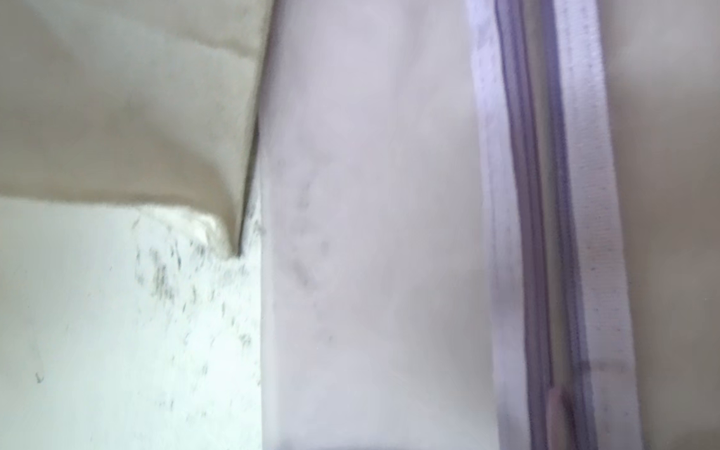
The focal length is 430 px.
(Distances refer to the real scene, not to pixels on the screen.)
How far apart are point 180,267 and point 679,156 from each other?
0.204 m

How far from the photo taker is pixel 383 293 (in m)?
0.135

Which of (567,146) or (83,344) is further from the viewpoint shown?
(83,344)

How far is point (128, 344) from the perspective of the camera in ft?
0.804

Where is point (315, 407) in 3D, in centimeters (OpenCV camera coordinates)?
(-1.4, 6.1, 15.4)

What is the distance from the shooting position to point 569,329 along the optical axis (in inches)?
3.76

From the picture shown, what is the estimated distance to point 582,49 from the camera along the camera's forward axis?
0.318 feet

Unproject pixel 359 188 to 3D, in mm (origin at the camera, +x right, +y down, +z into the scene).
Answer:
(1, -11, 142)

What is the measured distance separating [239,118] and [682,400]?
16.6cm

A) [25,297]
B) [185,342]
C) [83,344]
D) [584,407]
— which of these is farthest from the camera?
[25,297]

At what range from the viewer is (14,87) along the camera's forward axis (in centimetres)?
14.3

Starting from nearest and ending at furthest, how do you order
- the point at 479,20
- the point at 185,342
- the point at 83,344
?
the point at 479,20 → the point at 185,342 → the point at 83,344

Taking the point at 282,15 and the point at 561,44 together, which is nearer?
the point at 561,44

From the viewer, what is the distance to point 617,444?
0.085m

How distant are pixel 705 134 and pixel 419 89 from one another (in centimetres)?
7.5

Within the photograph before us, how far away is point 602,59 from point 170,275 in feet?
0.663

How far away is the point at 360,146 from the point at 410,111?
0.021m

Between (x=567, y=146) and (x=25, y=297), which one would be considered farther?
(x=25, y=297)

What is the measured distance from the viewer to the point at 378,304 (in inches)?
5.37

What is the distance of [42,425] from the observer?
31.2cm

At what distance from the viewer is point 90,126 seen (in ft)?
0.500

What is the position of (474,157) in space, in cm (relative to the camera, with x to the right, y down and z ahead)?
(3.3, -1.7, 11.6)

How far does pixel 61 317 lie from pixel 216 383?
0.526 ft
